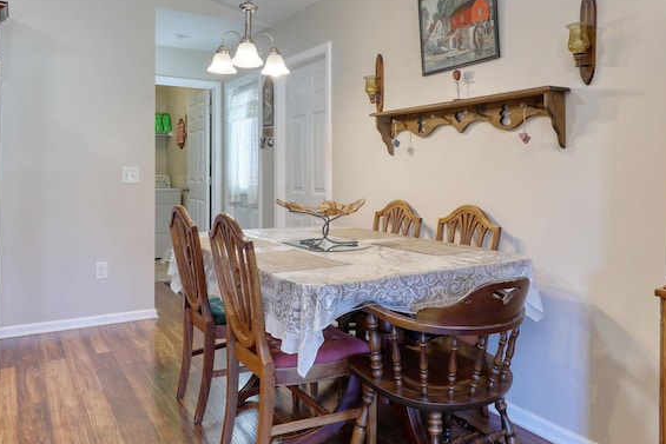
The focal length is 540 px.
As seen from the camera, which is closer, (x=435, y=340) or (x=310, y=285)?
(x=310, y=285)

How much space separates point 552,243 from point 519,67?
81 cm

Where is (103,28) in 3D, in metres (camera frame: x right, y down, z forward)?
(-1.64, -1.38, 3.87)

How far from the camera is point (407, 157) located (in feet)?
10.4

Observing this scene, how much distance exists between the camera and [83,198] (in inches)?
152

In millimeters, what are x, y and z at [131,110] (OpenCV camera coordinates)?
(-1497, -832, 4017)

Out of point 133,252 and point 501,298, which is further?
point 133,252

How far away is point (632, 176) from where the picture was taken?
1.97 meters

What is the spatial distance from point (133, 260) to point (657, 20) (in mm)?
3585

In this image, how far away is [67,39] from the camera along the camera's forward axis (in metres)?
3.75

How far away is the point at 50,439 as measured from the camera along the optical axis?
2235 mm

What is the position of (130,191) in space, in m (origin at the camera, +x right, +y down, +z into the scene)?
(-1.51, -0.23, 4.03)

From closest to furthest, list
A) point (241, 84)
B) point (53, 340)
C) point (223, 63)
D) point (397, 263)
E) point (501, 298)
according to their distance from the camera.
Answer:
point (501, 298) → point (397, 263) → point (223, 63) → point (53, 340) → point (241, 84)

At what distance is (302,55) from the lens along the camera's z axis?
4.25m

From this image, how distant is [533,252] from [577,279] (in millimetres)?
247

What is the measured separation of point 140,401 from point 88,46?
8.38 feet

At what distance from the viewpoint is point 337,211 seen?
7.74 feet

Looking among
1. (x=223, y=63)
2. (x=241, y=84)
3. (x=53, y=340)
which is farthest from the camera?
(x=241, y=84)

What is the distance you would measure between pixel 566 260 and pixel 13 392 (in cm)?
272

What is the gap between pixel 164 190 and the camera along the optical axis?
7076 millimetres

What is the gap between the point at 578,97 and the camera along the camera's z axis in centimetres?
215

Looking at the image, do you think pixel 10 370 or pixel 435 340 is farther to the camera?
pixel 10 370

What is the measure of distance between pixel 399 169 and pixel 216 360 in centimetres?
160
